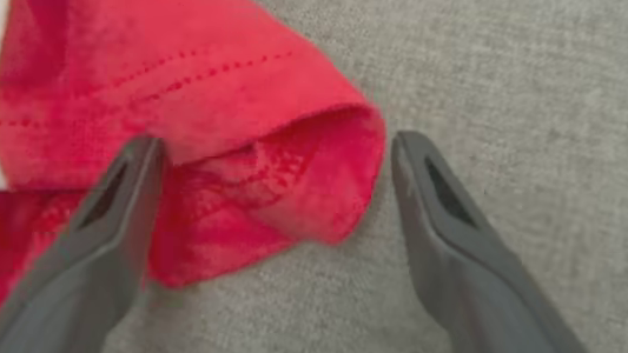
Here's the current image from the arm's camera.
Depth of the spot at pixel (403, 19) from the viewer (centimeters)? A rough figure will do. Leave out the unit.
12
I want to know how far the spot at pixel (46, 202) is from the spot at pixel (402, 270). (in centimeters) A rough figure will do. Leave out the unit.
7
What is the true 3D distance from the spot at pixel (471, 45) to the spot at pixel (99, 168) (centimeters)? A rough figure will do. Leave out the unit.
8
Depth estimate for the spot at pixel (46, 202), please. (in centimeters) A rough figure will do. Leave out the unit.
11
